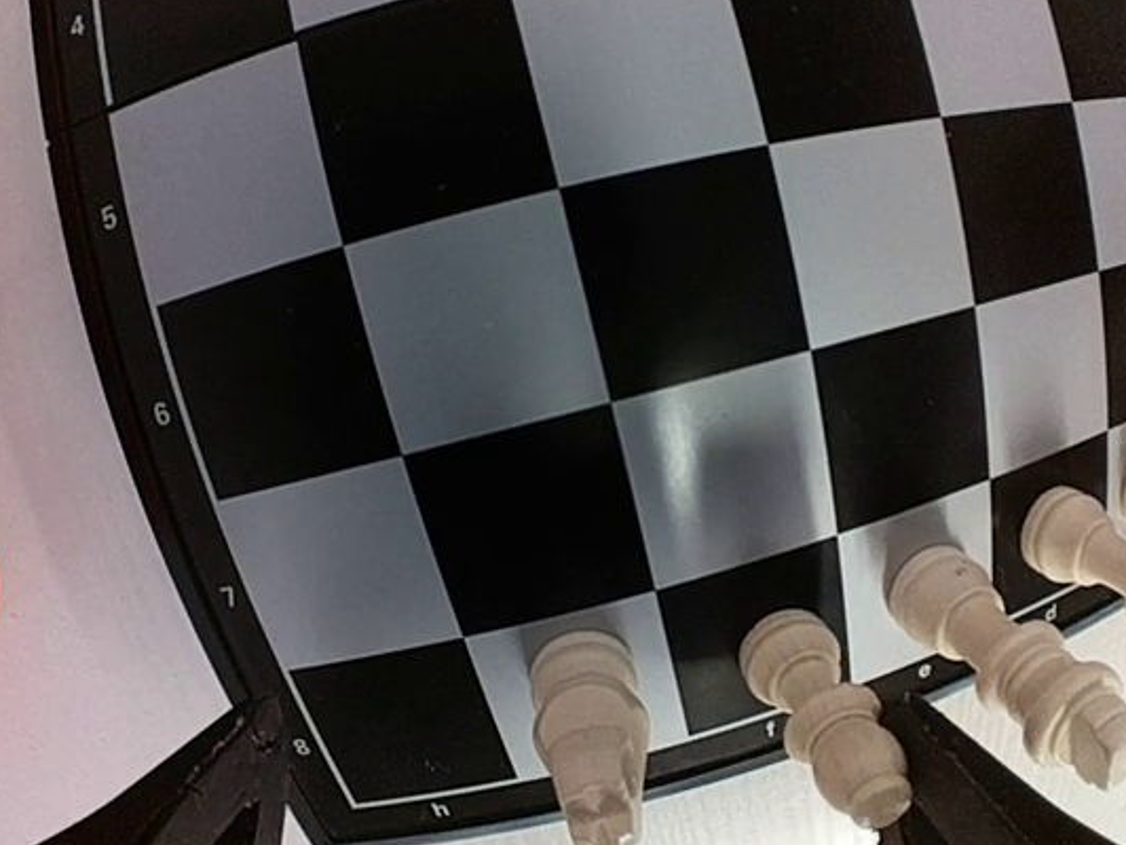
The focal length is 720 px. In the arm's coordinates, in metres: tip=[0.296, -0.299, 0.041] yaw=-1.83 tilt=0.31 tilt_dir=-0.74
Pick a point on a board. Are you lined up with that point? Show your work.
Board: at (649, 260)
Going straight down, the gripper lands at: (578, 752)
Offset right in the image ≈ 0.013 m
Offset up in the image ≈ 0.068 m
Image right, in the arm's axes = (cos(yaw), sin(yaw)) = (cos(-1.83), sin(-1.83)) = (-0.256, -0.967)
Image up, in the arm's axes = (-sin(yaw), cos(yaw)) = (0.967, -0.256)
Move = offset right · image right + offset up · image up = 0.013 · (-0.256, -0.967) + 0.068 · (0.967, -0.256) = (0.062, -0.030) m
Goal = tip + move = (0.296, -0.299) + (0.062, -0.030) = (0.358, -0.329) m
Length of the move = √(0.062² + (-0.030)²) = 0.069 m
Lined up (within 0.02 m)? 0.069 ≥ 0.02, so no
